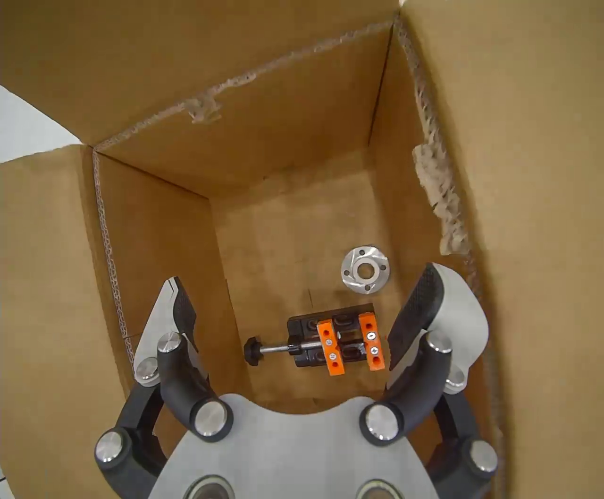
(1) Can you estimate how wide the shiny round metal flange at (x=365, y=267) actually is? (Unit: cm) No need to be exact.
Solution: Roughly 6 cm
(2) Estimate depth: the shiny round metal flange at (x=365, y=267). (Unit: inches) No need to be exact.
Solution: Roughly 11 in
